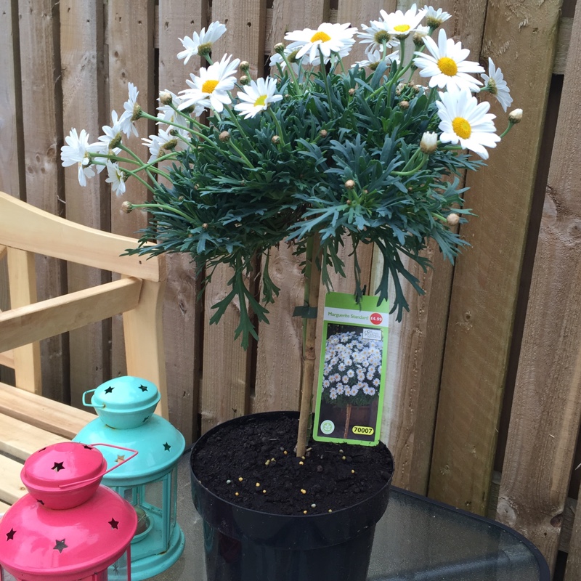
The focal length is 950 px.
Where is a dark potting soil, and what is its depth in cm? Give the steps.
Location: (285, 474)
Endpoints: (192, 460), (389, 477)
Apparent span = sqrt((389 - 192)^2 + (477 - 460)^2) = 198 px
Real span: about 20.4 cm
Distance from the camera = focal length * real span / apparent span = 950 * 20.4 / 198 = 97.9 cm
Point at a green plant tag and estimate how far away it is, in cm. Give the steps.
Location: (351, 370)
Endpoints: (346, 442), (354, 297)
Apparent span = sqrt((354 - 346)^2 + (442 - 297)^2) = 145 px
Real span: about 14.6 cm
Distance from the camera = focal length * real span / apparent span = 950 * 14.6 / 145 = 95.7 cm
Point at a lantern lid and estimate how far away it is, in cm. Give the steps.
Location: (141, 440)
Endpoints: (74, 439), (183, 450)
Apparent span = sqrt((183 - 74)^2 + (450 - 439)^2) = 110 px
Real span: about 12.0 cm
Distance from the camera = focal length * real span / apparent span = 950 * 12.0 / 110 = 103.6 cm
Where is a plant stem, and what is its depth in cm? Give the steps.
Location: (307, 343)
Endpoints: (303, 454), (316, 234)
Apparent span = sqrt((316 - 303)^2 + (454 - 234)^2) = 220 px
Real span: about 22.5 cm
Distance from the camera = focal length * real span / apparent span = 950 * 22.5 / 220 = 97.2 cm
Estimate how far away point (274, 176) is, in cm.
82.9
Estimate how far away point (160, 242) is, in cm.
89.6
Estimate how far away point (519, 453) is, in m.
1.28
